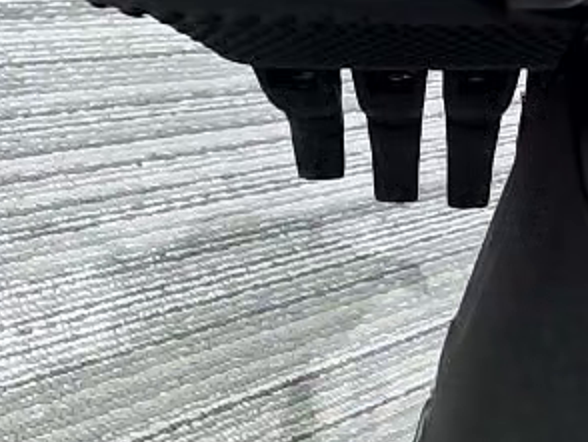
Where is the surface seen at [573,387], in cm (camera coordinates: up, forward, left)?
(-2.0, 6.7, -3.2)

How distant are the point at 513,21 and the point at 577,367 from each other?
4.0cm

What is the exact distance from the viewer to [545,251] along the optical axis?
0.064 meters

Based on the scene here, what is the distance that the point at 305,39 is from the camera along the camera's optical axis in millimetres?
78

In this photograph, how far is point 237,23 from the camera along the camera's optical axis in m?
0.074

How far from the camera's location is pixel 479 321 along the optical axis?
0.254 ft

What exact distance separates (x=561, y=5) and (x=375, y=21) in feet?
0.068

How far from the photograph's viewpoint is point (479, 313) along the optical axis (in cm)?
7.7

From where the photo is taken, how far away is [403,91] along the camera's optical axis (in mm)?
112

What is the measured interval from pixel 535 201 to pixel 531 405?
0.026 meters

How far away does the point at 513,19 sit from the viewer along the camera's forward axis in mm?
62

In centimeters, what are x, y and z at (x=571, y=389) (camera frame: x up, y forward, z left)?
(-2.0, 6.7, -3.2)

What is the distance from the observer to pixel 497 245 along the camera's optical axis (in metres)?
0.073

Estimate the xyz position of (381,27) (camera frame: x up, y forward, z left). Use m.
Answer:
(0.023, 0.071, -0.010)

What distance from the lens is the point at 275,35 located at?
0.077m
